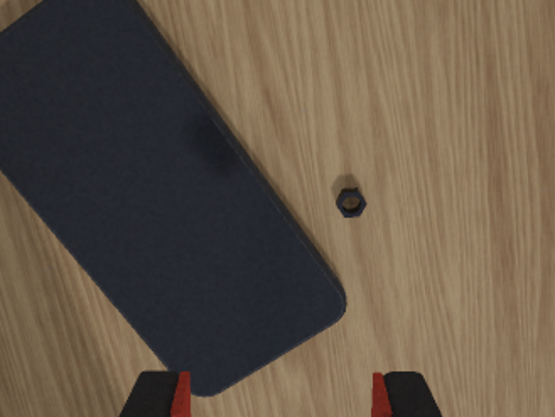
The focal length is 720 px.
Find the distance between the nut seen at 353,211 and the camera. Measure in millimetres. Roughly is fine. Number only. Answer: 265
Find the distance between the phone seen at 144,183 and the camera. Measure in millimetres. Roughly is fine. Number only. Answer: 255
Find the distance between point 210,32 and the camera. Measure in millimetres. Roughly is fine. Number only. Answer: 246
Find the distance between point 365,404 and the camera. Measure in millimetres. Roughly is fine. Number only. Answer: 297
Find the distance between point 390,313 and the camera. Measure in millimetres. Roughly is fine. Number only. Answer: 283
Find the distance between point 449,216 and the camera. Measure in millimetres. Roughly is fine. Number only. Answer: 269
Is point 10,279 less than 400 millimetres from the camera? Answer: Yes
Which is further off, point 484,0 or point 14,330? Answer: point 14,330
